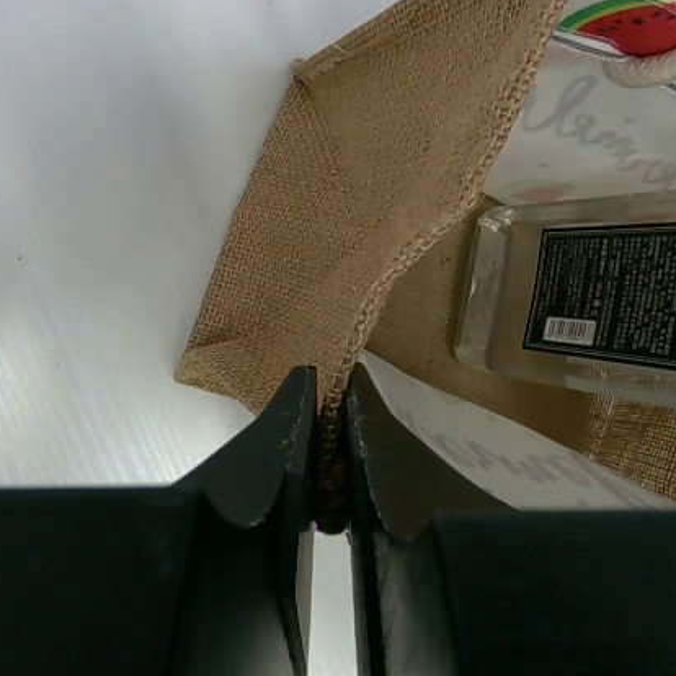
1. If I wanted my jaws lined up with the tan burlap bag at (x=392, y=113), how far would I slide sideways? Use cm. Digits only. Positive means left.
-1.9
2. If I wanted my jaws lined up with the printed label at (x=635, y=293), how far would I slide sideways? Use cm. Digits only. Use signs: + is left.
-11.0
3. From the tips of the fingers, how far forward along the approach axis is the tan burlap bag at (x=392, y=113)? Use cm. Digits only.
8.1
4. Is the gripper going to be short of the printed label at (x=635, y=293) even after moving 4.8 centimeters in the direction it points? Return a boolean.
true
